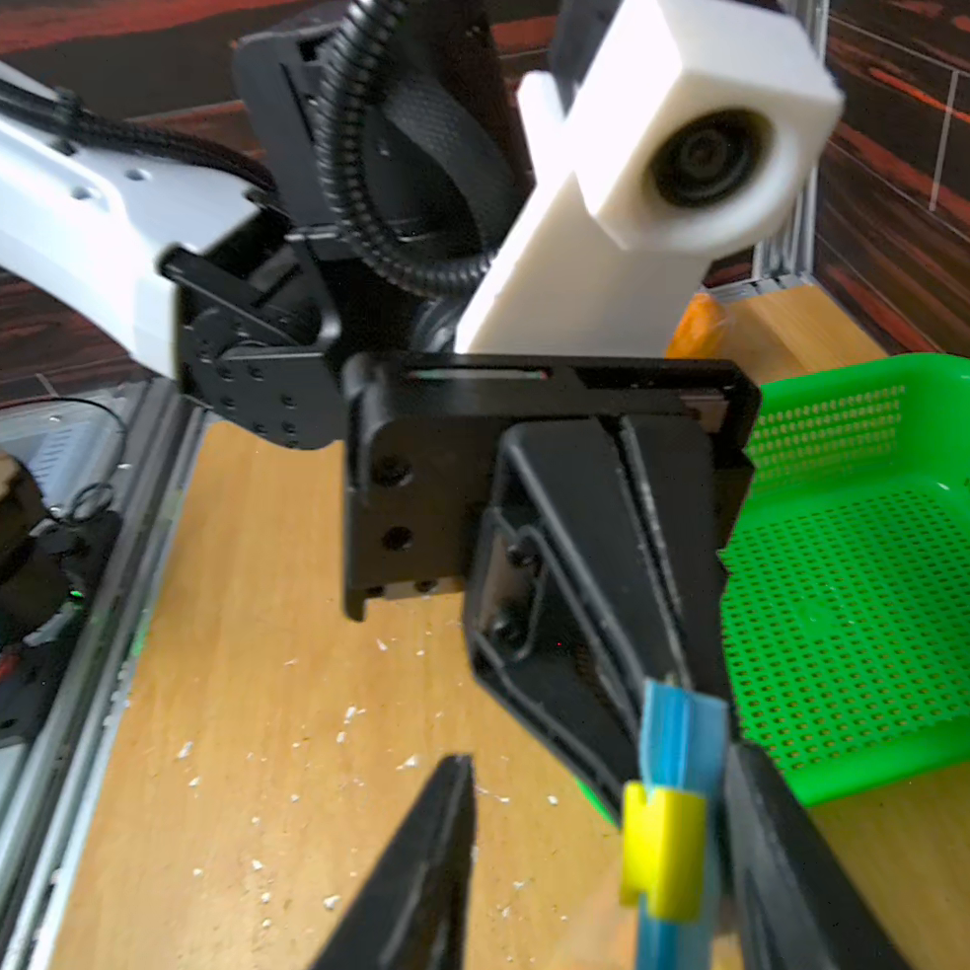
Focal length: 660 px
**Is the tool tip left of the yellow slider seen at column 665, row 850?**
yes

